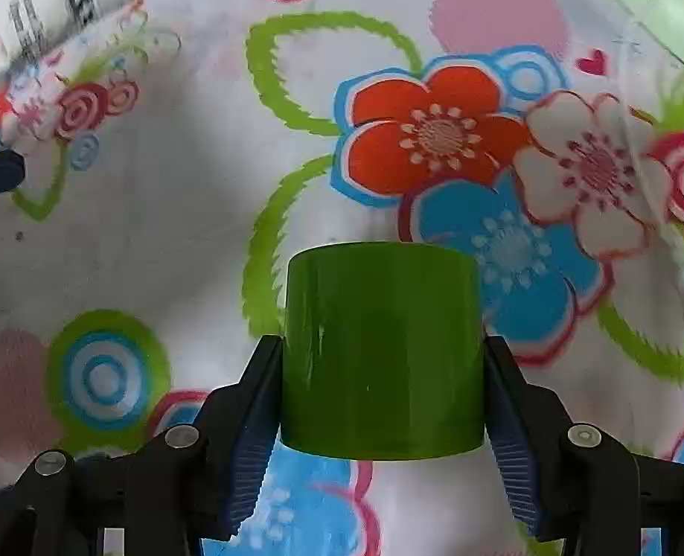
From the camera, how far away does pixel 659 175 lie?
152 mm

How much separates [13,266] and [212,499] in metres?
0.151

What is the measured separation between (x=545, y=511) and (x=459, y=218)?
0.353 feet

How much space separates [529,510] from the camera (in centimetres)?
7.1

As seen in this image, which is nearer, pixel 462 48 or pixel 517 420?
pixel 517 420

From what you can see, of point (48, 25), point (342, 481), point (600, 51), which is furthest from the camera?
point (48, 25)

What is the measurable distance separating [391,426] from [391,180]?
92 mm

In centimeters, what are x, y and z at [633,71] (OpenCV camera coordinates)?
(13.0, -9.1, 16.0)

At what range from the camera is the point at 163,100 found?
16.6 centimetres

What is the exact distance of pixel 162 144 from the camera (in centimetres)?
16.3

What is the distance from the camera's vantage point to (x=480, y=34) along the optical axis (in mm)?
165

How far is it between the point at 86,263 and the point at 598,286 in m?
0.191

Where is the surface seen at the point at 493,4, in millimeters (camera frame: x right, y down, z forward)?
(65, -119, 167)

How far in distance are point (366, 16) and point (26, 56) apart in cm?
29.4

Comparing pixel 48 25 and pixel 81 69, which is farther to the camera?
pixel 48 25

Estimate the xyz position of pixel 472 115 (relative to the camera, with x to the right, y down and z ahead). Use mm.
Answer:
(49, -61, 159)

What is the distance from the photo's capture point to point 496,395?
0.317 ft

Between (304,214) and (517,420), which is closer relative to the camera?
(517,420)

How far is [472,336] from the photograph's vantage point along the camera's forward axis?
0.101m

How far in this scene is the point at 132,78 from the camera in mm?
169

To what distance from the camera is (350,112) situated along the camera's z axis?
0.162 m

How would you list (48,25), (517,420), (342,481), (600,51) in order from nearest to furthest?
(517,420) → (342,481) → (600,51) → (48,25)

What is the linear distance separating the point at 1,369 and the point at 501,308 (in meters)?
0.201
